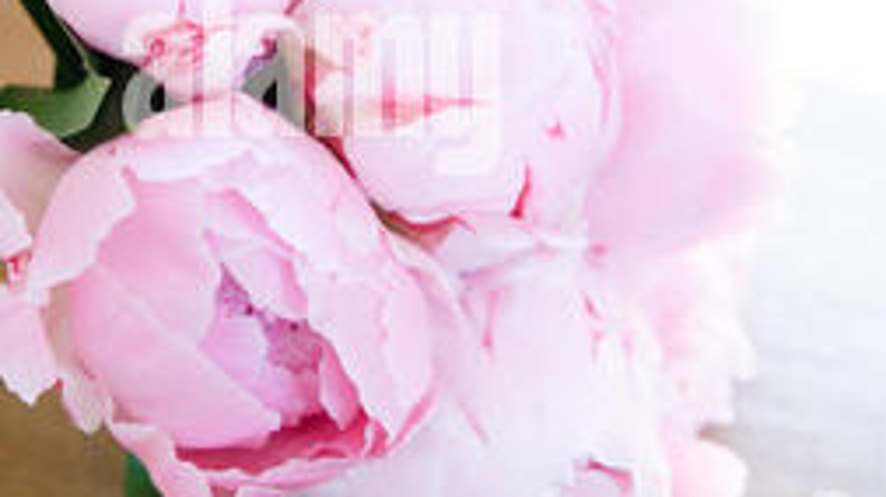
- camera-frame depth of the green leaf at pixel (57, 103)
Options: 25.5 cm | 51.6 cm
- 51.6 cm
